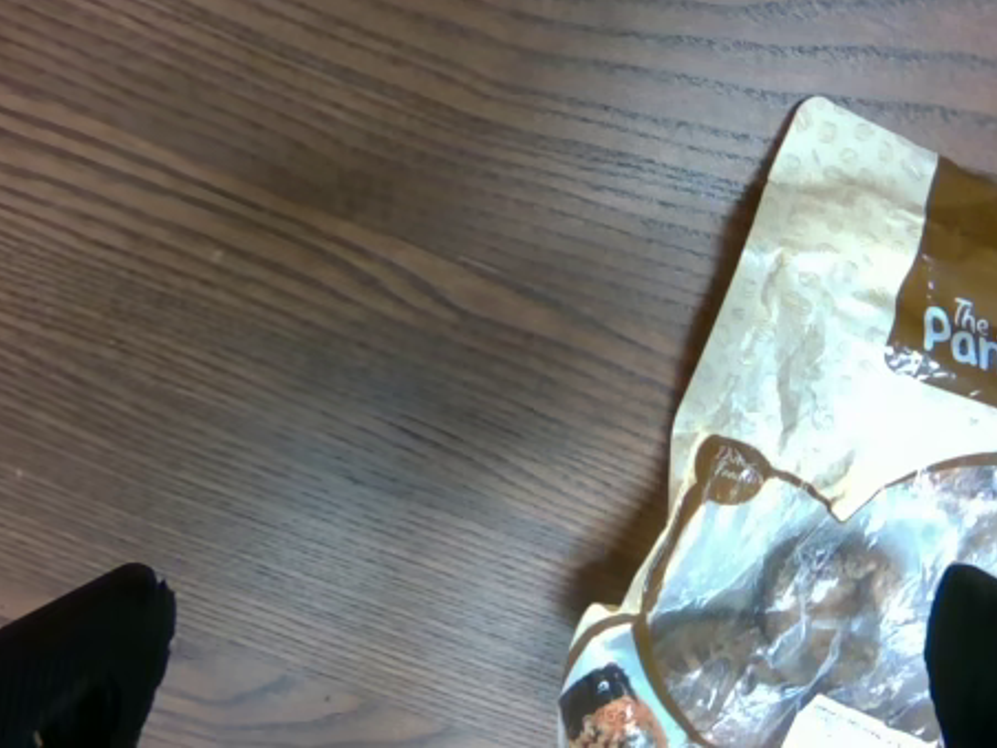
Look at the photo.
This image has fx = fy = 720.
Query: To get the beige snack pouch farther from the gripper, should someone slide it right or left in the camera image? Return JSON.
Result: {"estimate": "right"}
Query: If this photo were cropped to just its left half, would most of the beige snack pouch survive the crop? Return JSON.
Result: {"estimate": "no"}
